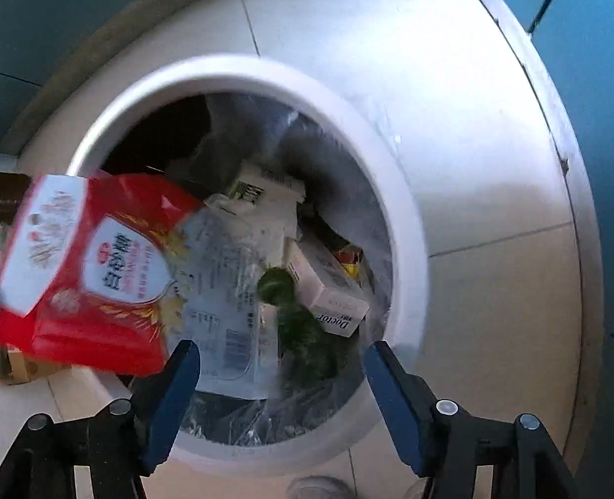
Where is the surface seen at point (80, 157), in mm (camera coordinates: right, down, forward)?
(-173, -75, 188)

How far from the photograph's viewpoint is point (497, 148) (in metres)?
0.33

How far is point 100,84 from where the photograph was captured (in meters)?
0.50

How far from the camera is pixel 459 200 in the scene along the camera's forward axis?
0.35 meters

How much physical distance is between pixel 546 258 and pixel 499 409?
217 millimetres

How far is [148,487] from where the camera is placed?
539 millimetres

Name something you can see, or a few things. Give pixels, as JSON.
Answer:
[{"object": "white bin", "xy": [404, 238]}, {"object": "red bag", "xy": [86, 272]}]

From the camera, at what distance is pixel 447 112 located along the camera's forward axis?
0.34 m

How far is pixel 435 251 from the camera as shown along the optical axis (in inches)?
14.13

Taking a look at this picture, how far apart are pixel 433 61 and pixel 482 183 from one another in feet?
0.58

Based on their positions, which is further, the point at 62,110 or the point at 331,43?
the point at 62,110

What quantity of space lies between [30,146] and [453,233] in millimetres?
1056

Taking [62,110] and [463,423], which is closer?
[463,423]

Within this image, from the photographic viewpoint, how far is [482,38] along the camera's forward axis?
31.5 cm

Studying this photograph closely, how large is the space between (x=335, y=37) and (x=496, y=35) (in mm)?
241

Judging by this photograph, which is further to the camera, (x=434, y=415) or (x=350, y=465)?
(x=350, y=465)

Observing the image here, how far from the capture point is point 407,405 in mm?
80

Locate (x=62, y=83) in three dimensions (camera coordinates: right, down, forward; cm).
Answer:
(-59.3, -42.9, 51.4)
